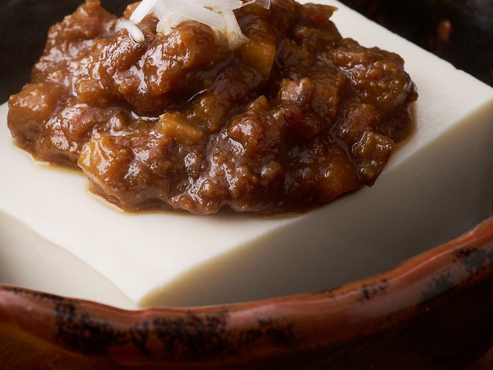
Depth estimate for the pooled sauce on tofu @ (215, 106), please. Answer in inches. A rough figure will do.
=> 10in.
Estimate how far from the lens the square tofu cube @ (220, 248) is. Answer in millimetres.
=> 252mm.
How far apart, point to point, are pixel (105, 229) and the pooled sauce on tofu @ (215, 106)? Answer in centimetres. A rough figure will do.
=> 3cm.
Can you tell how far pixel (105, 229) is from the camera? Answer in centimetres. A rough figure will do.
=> 26cm.
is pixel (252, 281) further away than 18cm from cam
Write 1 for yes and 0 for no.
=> 1
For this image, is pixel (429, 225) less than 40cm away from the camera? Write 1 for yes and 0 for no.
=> 1
